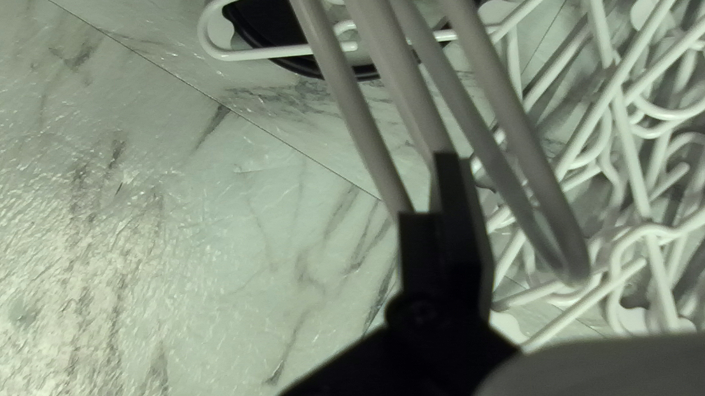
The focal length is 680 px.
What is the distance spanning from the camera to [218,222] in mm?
380

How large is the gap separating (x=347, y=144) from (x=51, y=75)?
6.62 inches

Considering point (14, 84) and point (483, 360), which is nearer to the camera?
point (483, 360)

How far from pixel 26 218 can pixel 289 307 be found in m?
0.152

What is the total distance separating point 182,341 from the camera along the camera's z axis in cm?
37.8

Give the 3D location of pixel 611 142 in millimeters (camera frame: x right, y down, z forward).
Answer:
(133, -29, 354)

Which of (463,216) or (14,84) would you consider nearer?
(463,216)

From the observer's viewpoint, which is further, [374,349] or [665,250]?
[665,250]

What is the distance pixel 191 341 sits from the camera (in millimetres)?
378

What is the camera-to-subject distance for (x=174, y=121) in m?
0.385

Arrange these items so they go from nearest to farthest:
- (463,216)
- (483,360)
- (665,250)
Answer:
(483,360), (463,216), (665,250)

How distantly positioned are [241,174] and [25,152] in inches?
4.74

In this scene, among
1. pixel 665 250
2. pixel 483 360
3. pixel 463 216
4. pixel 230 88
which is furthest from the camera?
pixel 230 88

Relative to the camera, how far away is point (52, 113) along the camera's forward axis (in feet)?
1.278

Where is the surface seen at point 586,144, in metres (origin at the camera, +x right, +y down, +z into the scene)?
(0.118, -0.027, 0.350)

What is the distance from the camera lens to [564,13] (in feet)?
1.222

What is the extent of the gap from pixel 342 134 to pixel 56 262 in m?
0.170

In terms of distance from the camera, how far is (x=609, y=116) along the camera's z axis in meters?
0.339

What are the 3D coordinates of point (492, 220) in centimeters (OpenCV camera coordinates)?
(7.3, 1.2, 36.1)

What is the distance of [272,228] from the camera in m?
0.378

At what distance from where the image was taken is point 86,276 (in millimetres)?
383

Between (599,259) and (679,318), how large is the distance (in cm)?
5.0

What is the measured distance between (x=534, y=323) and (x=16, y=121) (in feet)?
0.989
